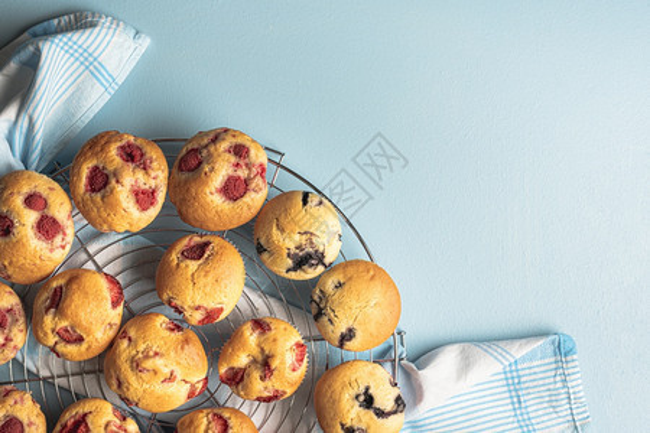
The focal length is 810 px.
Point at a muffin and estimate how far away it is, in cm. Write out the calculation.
Pixel: (218, 179)
Edge pixels: (189, 224), (247, 136)
Apparent span = sqrt((247 - 189)**2 + (224 - 136)**2) = 105 px
Actual span ~ 7.3 cm
Distance = focal length * actual span / apparent span = 810 * 7.3 / 105 = 56.3 cm
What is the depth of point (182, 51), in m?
0.640
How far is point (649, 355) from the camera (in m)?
0.659
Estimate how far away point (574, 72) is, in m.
0.667
